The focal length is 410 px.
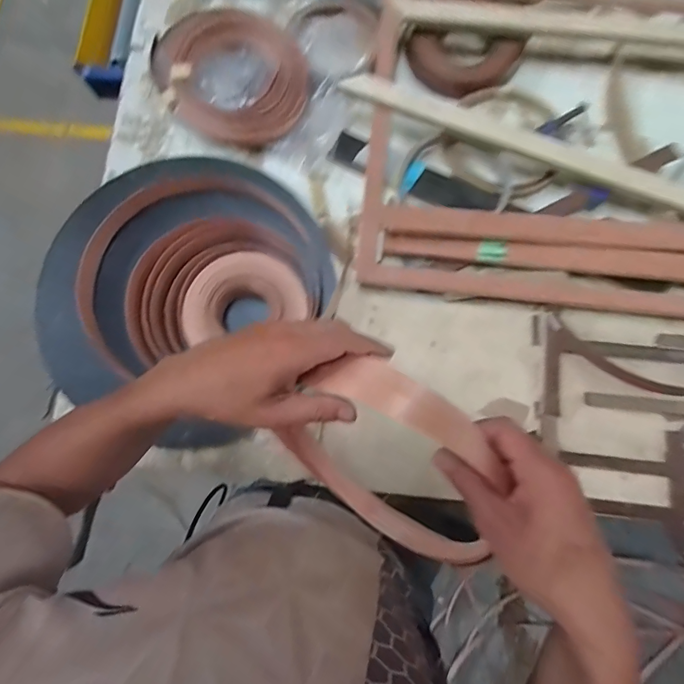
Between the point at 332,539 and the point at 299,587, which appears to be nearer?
the point at 299,587

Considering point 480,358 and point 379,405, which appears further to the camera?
point 480,358

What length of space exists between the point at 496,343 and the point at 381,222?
264 millimetres

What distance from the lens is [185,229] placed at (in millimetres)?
631

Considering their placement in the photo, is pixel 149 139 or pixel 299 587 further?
pixel 149 139

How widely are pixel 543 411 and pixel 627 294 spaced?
23.6 cm

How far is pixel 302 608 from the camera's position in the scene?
280 mm

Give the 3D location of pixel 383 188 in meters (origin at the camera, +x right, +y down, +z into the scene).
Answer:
(0.066, -0.252, 0.666)

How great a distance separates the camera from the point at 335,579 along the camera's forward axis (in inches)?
13.12

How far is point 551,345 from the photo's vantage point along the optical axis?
64.6 centimetres

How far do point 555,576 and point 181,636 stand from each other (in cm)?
22.0

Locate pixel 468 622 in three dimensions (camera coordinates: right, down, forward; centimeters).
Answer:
(37.6, 84.2, 126.9)

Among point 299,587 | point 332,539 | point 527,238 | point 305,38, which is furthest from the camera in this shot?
point 305,38

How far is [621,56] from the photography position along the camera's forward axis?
73.3 cm

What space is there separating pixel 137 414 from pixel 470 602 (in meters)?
1.27

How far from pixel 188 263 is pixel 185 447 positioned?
0.29 metres

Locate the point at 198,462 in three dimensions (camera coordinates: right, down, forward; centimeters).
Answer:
(-22.6, 18.7, 63.3)

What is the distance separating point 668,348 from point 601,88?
1.568ft

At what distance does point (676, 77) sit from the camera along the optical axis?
0.75 metres

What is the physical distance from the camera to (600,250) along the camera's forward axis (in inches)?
25.39

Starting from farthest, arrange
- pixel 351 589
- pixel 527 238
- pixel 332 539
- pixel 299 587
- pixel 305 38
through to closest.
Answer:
pixel 305 38, pixel 527 238, pixel 332 539, pixel 351 589, pixel 299 587

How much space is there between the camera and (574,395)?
0.65 m

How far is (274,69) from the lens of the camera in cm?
68.4
